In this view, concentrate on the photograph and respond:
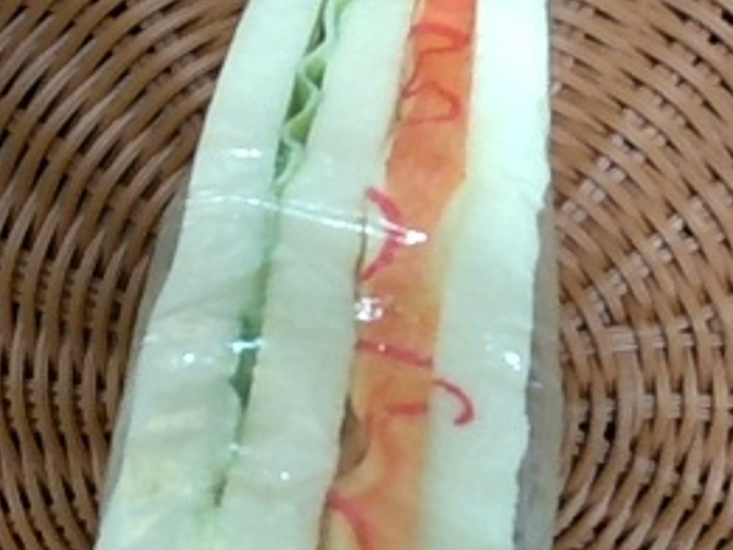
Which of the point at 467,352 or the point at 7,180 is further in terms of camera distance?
the point at 7,180

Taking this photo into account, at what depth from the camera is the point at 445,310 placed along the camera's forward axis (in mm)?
143

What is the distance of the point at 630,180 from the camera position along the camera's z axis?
0.685 feet

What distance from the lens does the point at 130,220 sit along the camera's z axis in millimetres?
216

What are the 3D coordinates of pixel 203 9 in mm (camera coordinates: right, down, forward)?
(-31, -50, 206)

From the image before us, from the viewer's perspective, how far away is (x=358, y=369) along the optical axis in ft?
0.454

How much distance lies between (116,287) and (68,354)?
17 millimetres

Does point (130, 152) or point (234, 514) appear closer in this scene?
point (234, 514)

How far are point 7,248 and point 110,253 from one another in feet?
0.067

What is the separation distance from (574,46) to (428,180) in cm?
6.3

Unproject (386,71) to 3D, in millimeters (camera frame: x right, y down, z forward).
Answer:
(3, -31, 166)

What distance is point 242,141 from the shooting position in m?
0.161

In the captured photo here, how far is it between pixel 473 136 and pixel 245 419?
0.177ft

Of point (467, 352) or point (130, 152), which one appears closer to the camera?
point (467, 352)

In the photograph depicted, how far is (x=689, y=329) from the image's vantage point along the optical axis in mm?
215

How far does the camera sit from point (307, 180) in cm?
15.5

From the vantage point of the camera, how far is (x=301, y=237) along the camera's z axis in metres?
0.149
